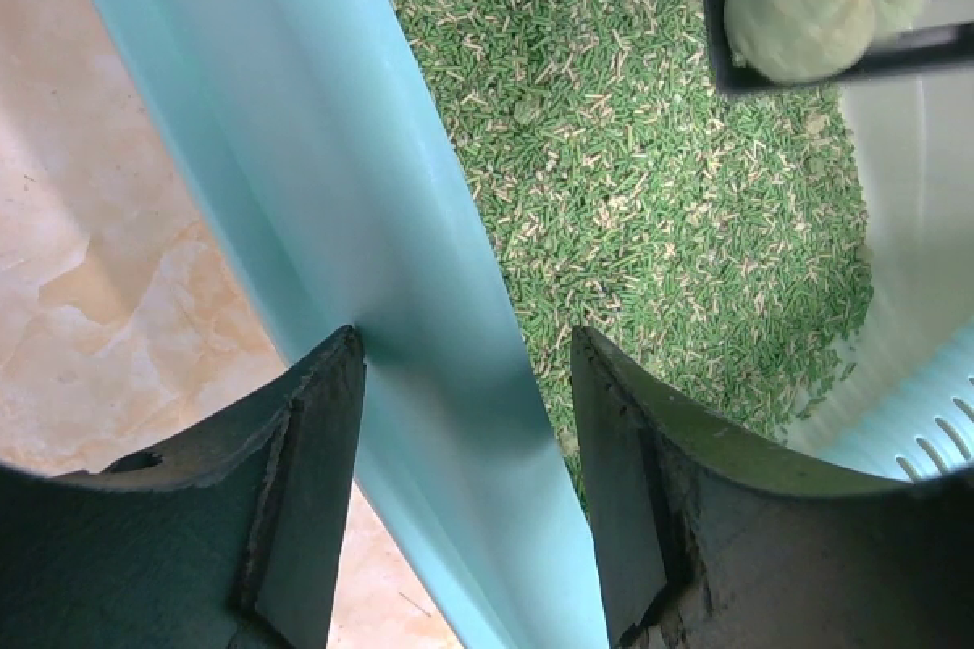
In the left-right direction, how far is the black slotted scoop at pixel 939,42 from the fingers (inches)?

4.7 inches right

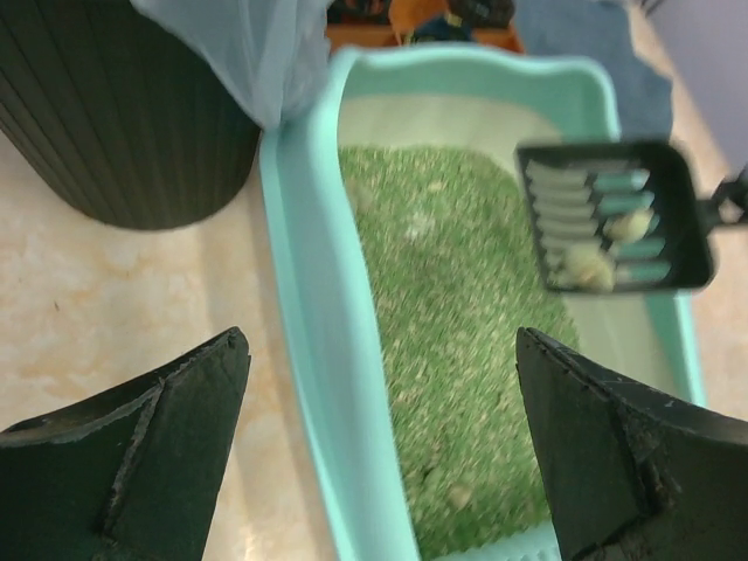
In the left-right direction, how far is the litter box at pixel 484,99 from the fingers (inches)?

3.8 inches right

